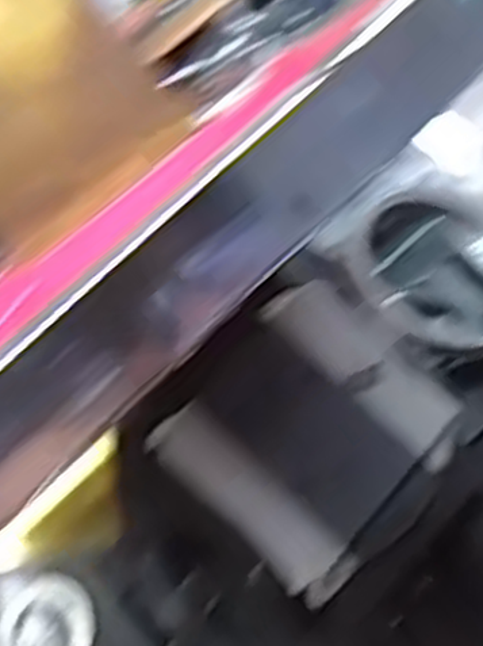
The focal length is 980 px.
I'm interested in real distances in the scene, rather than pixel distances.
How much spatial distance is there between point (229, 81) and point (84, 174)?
2.12 inches

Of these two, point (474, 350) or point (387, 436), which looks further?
point (474, 350)

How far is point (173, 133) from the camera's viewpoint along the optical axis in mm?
300

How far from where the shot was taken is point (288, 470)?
1.112 ft

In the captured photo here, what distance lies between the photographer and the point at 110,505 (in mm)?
409

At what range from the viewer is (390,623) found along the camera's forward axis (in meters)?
0.38

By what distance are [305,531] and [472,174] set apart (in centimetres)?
19.3

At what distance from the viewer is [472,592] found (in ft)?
1.27

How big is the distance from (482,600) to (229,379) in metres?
0.14

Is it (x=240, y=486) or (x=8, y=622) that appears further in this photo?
(x=8, y=622)

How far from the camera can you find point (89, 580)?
0.40 meters

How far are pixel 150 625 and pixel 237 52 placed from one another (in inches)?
8.84

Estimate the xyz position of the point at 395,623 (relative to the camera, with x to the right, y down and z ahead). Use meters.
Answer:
(0.058, 0.111, 0.376)

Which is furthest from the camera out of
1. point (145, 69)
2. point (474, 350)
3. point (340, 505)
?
point (474, 350)

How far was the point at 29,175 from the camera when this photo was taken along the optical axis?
0.29m

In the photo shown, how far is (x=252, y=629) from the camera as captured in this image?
0.39 metres

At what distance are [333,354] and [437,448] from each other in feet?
0.16

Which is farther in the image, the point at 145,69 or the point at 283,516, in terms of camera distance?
the point at 283,516

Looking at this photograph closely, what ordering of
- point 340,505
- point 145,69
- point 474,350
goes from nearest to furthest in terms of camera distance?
point 145,69 < point 340,505 < point 474,350

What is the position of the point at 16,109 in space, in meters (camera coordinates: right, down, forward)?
(-0.066, -0.063, 0.286)

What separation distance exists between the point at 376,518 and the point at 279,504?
3.3cm

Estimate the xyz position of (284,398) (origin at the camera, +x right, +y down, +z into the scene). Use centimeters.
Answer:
(1.5, 2.6, 34.4)

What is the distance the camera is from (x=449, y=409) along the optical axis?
0.34 m
